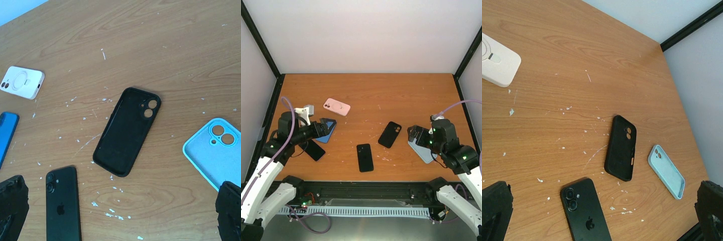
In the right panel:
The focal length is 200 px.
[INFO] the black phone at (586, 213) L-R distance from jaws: left 2.8 cm
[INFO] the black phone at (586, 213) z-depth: 33.9 cm
